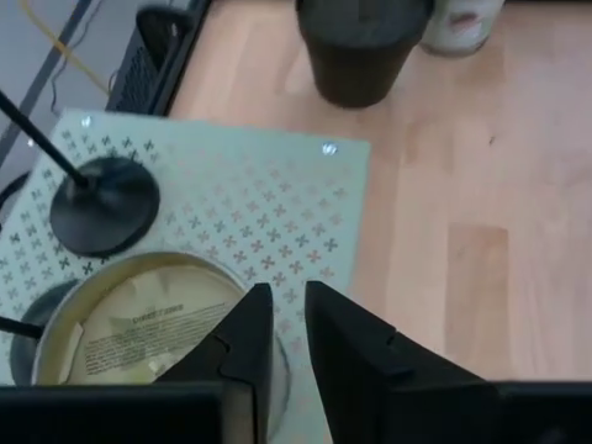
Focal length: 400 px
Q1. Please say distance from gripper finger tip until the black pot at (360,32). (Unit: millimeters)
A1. Roughly 303 mm.

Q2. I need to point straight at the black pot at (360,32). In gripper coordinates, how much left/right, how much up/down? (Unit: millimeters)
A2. Right 85 mm; up 94 mm.

